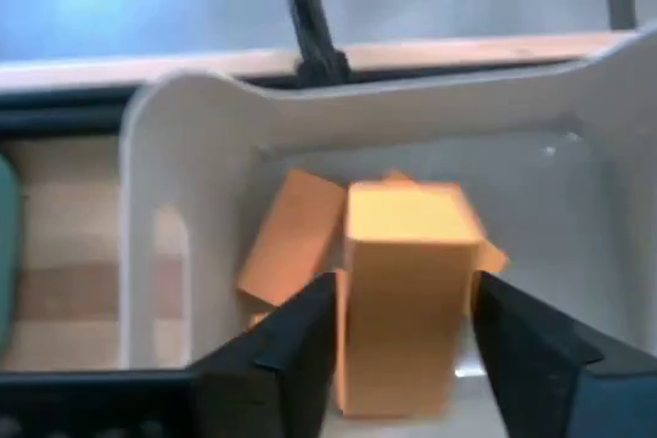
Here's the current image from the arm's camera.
[request] How far does the hand need to go straight ahead to be even with the white bin at <217, 110>? A rough figure will do.
[reply] 6 centimetres
[request] Does the ray from the fingers go within 3.5 centimetres of the white bin at <217, 110>? Return a boolean.
[reply] False
[request] Guess how far the orange block at <406, 292> is from the lens. A rough figure will do.
[reply] 9 centimetres
